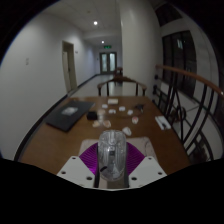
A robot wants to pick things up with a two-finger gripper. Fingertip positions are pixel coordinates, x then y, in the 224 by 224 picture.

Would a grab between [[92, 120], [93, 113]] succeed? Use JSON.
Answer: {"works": true}

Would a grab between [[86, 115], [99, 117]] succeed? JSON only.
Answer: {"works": true}

